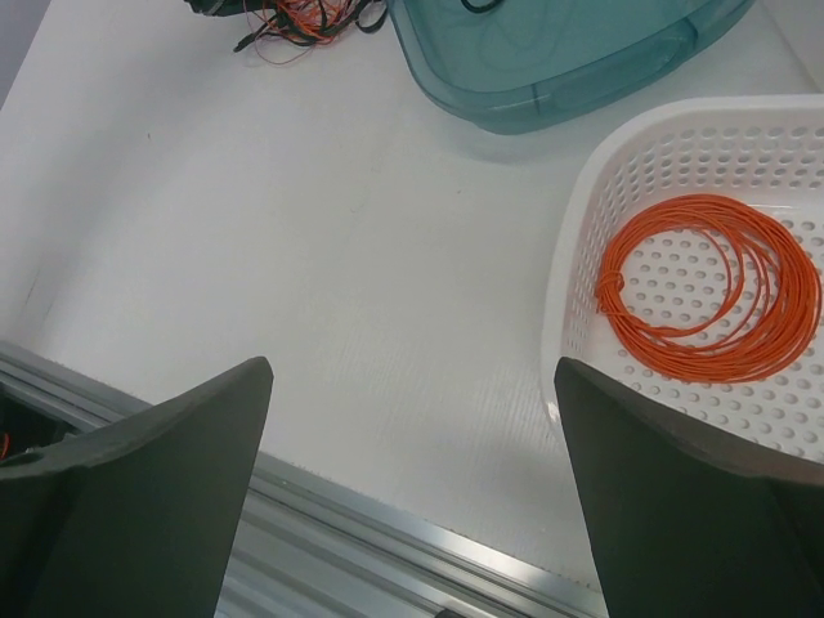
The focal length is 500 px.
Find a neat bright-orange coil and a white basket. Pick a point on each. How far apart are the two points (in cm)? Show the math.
Neat bright-orange coil: pixel (748, 354), depth ~ 32.5 cm
White basket: pixel (753, 151), depth ~ 31.4 cm
Difference in the image plane ~ 12.9 cm
Depth difference = 32.5 - 31.4 = 1.1 cm
Distance = sqrt(difference in the image plane**2 + depth difference**2) = sqrt(12.9**2 + 1.1**2) = 12.9 cm
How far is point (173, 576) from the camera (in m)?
0.091
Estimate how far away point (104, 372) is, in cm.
51.2
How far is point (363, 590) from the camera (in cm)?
37.7
